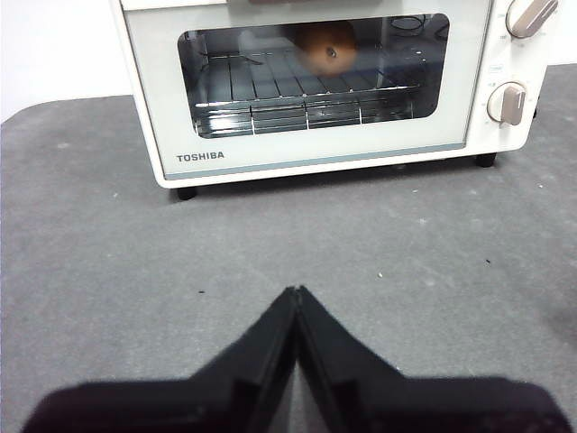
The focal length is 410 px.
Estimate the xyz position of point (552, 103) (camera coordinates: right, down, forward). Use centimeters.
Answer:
(37.0, -16.4, 59.2)

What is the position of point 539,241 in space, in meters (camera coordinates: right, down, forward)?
(0.195, 0.019, 0.328)

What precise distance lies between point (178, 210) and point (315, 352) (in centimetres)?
32.8

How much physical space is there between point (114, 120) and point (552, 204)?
57.1 centimetres

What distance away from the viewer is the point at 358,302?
0.921ft

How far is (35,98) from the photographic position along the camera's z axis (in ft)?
2.335

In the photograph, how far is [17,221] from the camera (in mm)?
388

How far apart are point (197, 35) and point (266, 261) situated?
18.3 cm

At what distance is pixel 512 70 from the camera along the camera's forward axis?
35.9 centimetres

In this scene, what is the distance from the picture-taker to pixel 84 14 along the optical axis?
0.650 meters

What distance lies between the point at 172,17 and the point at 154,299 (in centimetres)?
20.7

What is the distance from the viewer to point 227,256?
33.0 centimetres

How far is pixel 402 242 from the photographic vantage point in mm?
335

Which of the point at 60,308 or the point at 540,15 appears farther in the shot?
the point at 540,15

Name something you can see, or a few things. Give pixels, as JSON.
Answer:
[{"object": "wire rack", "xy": [270, 94]}]

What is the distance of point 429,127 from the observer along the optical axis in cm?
38.4

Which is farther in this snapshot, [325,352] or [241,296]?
[241,296]

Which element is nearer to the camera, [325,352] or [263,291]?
[325,352]
